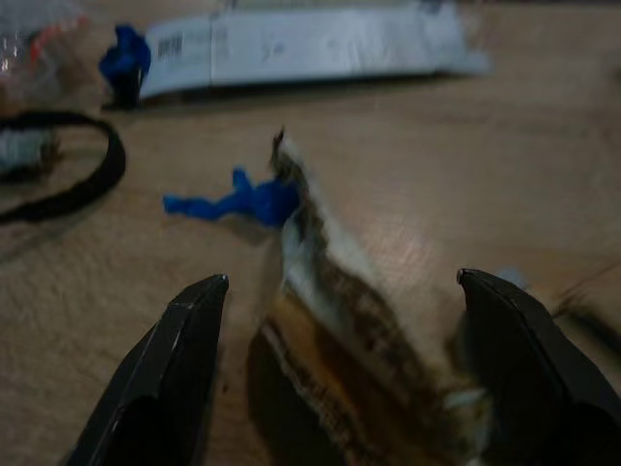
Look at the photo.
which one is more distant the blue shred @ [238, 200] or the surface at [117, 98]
The surface at [117, 98] is further away.
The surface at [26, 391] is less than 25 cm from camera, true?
Yep.
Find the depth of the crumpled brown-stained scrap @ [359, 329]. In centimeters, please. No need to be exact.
It's roughly 9 cm from the lens.
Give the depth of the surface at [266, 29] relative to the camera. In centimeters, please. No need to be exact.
Roughly 19 cm.
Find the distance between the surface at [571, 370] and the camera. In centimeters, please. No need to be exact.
The surface at [571, 370] sits about 7 cm away.
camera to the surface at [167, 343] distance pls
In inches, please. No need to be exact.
I'd estimate 3 in.
